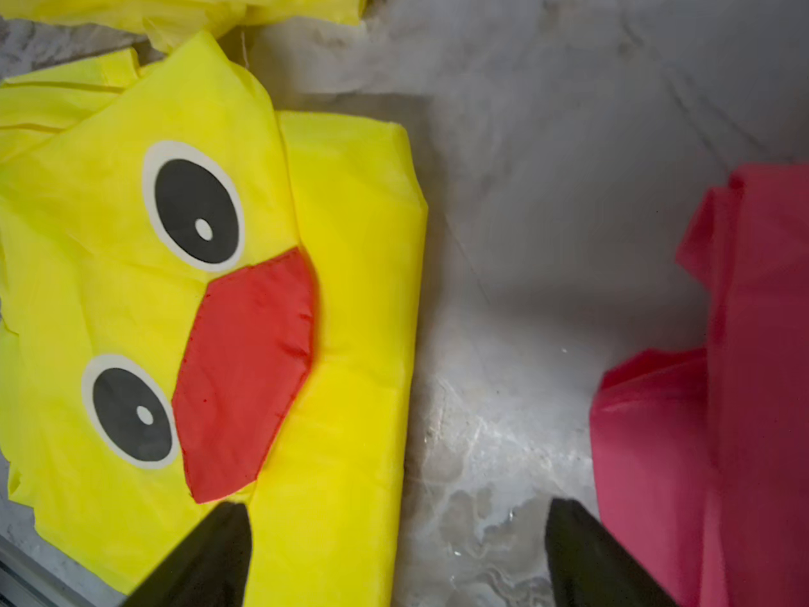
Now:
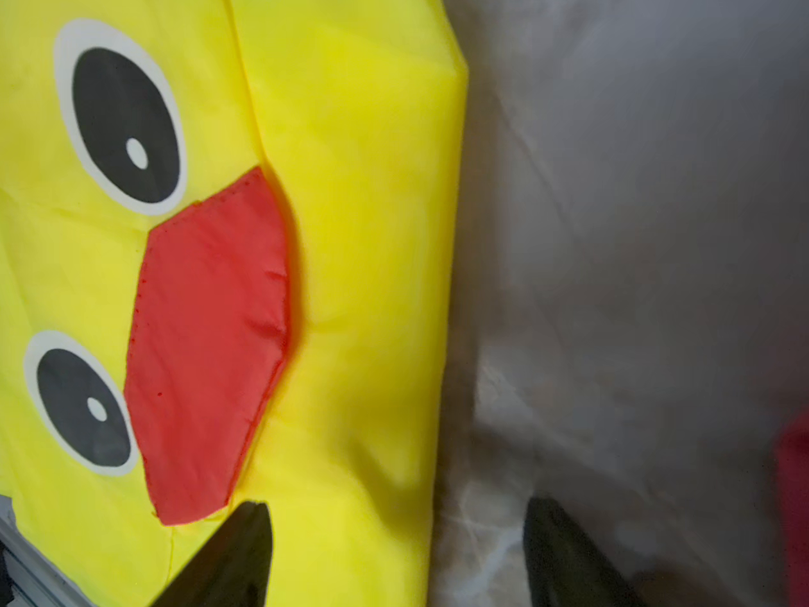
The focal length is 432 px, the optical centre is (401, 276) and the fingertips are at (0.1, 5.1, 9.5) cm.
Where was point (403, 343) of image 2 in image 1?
[388, 362]
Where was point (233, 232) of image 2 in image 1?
[275, 287]
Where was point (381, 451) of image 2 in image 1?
[371, 434]
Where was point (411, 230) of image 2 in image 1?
[393, 291]
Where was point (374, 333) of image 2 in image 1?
[369, 355]
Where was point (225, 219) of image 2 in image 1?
[270, 278]
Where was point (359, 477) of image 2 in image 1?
[354, 454]
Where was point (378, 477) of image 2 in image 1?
[368, 453]
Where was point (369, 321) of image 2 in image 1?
[366, 348]
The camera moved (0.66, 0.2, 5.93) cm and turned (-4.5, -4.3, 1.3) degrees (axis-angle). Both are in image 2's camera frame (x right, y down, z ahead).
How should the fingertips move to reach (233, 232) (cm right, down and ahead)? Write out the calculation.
Same point in image 1: (275, 287)
Lens distortion: small
With the camera's turn undone = (275, 287) rotated by (4.5, 4.3, -1.3) degrees = (309, 256)
Shift in x = 309 - 233 = 76 px
Pixels from centre = 309 - 401 = -92 px
Depth = (focal length × move right - pixels from centre × move ahead) / shift = (432 × 0.66 - (-92) × 5.93) / 76 = (285.12 - (-545.56)) / 76 = 830.68 / 76 = 10.9 cm
Right of the camera = (x - centre x) × depth / focal length = (233 - 401) × 10.9 / 432 = -4.2 cm
Down from the camera = (y - centre y) × depth / focal length = (232 - 276) × 10.9 / 432 = -1.1 cm
From the fingertips = (right, down, depth) - fingertips = (-4.2, -1.1, 10.9) - (0.1, 5.1, 9.5) = (-4.3, -6.2, 1.4) cm
Is that point where the fingertips would close? no
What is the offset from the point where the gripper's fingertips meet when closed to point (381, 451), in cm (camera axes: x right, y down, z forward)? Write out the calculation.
Same point in image 1: (371, 434)
Lens distortion: small, but non-square pixels can throw off triangulation
Depth by eye ≈ 10.3 cm
Right of the camera ≈ -0.5 cm
Down from the camera ≈ 3.9 cm
From the fingertips = (right, down, depth) - fingertips = (-0.5, 3.9, 10.3) - (0.1, 5.1, 9.5) = (-0.6, -1.2, 0.8) cm
Is that point where the fingertips would close? maybe
